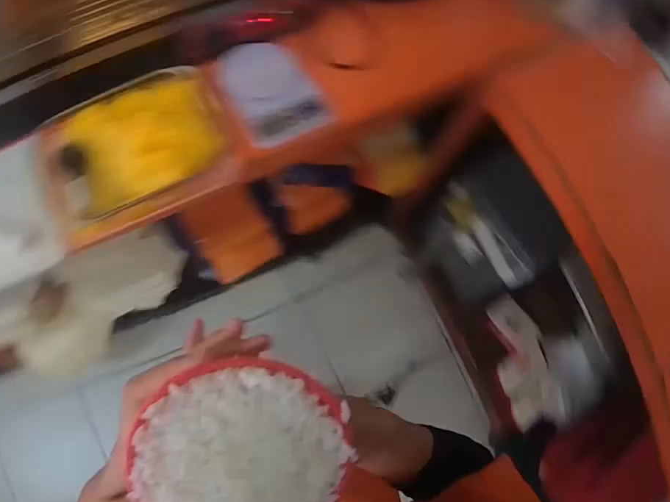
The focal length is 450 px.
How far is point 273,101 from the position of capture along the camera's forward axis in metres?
0.714

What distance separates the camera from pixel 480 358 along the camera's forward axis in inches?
56.29

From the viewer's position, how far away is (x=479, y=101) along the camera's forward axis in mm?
859

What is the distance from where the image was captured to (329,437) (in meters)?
0.175

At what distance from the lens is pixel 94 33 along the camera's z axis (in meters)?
0.591

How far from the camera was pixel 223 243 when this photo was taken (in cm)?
110.9

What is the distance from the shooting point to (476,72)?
0.837 m

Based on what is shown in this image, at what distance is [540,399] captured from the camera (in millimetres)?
1362

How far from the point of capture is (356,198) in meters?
1.335

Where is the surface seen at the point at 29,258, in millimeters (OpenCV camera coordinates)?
(-450, 25, 564)
